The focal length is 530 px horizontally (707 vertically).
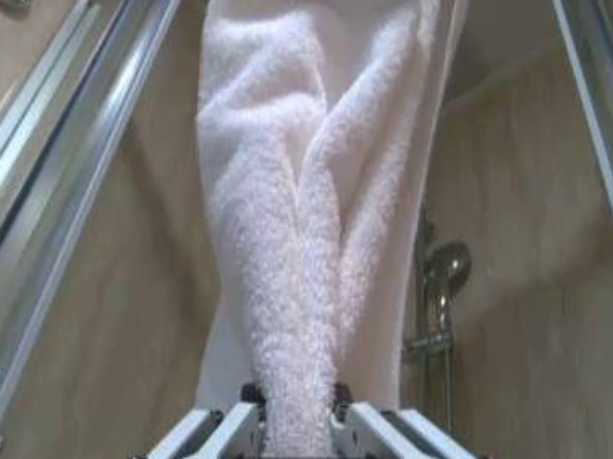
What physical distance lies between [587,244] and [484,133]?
0.41 meters

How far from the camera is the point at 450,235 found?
4.374 feet

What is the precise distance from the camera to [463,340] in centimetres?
115.4

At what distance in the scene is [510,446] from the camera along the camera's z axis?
97.7 centimetres

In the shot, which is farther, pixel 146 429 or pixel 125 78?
pixel 146 429

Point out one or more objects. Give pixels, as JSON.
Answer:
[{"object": "white terry towel", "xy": [319, 139]}]

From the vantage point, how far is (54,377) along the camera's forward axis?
33.91 inches

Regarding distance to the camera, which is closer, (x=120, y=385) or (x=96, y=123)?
(x=96, y=123)

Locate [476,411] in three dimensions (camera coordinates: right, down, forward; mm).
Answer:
(329, 265, 1052)

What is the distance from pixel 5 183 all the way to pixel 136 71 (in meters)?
0.41

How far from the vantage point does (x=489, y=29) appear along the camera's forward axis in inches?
56.30

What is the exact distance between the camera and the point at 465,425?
1040 millimetres

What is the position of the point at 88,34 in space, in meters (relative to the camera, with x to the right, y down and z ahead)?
(-0.456, -0.306, 1.062)

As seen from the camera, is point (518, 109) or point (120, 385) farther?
point (518, 109)

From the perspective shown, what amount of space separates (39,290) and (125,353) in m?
0.63

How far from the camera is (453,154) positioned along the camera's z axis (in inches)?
57.83

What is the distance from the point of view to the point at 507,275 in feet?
3.87

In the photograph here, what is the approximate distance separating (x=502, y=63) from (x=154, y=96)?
3.065ft
